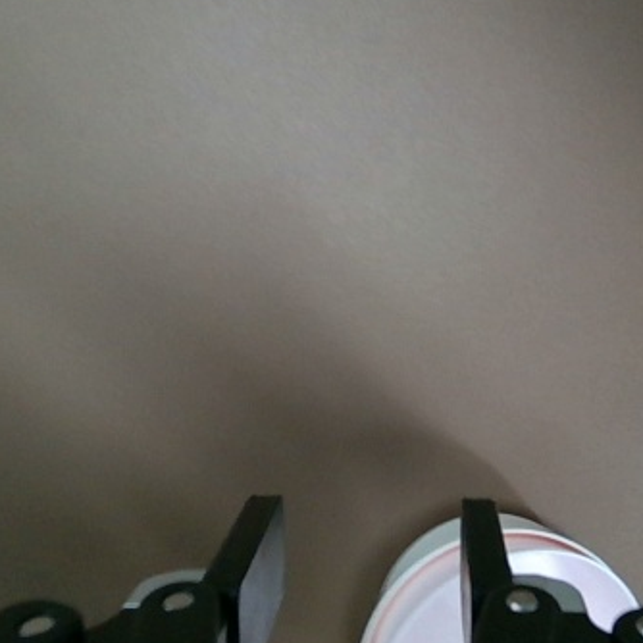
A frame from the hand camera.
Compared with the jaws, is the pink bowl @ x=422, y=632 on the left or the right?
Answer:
right
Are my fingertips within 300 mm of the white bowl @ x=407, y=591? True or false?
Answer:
True.
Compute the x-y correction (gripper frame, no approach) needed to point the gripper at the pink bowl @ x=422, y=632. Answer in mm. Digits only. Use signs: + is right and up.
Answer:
12, -107
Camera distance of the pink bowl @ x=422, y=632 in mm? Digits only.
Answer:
311
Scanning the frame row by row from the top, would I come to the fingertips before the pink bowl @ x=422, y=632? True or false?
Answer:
True.
